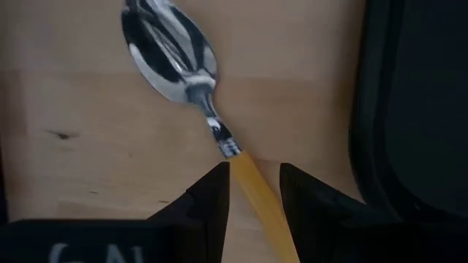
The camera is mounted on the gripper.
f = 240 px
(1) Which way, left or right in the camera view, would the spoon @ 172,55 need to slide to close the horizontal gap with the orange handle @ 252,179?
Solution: right
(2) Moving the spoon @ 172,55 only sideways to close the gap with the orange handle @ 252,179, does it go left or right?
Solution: right
